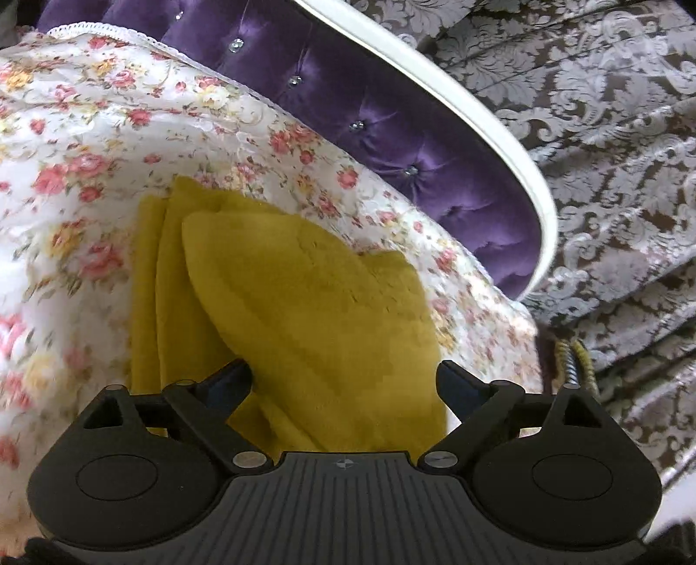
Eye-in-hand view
* **the surface at column 531, row 117 depth (cm):** 37
* **the surface at column 169, row 352 depth (cm):** 13
* **the surface at column 276, row 83 depth (cm):** 33
* **the surface at column 434, row 220 depth (cm):** 46
* **the surface at column 321, row 157 depth (cm):** 32
* **the surface at column 565, row 296 depth (cm):** 61
* **the surface at column 286, row 132 distance to camera (cm):** 30
* **the surface at column 434, row 220 → the surface at column 531, row 117 length (cm):** 23
